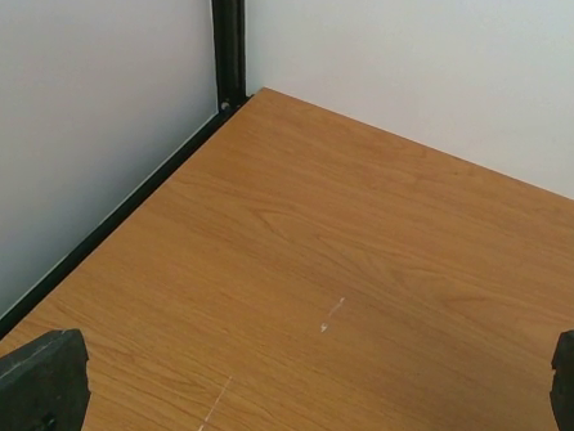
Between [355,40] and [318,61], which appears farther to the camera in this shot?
[318,61]

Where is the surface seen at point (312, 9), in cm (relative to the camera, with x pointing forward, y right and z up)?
(56.1, 2.9, 23.6)

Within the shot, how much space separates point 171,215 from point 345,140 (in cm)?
22.7

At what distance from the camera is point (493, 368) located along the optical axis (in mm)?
421

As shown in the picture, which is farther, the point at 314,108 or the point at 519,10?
the point at 314,108

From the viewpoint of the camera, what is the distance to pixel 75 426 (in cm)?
9.6

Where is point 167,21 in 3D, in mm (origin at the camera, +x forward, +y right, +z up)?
(536, -128, 210)

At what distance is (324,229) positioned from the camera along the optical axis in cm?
51.3

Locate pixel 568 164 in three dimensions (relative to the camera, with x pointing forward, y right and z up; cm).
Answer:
(53.0, 30.9, 5.6)

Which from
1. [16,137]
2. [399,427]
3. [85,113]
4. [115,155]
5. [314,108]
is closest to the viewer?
[399,427]

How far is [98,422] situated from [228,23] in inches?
17.60

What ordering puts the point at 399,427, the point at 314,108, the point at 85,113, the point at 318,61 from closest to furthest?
1. the point at 399,427
2. the point at 85,113
3. the point at 318,61
4. the point at 314,108

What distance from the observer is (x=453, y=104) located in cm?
55.1

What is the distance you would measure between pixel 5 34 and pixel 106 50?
107 mm

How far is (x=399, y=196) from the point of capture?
550mm

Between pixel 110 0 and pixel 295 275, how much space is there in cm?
30.5

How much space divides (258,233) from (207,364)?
5.55 inches

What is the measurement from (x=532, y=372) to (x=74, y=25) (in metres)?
0.492

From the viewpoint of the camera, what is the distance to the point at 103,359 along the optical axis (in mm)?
412

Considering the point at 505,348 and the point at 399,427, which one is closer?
the point at 399,427

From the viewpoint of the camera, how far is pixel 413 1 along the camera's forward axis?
1.633 feet

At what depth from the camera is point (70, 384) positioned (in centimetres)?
9.4

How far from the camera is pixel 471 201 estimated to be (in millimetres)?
549
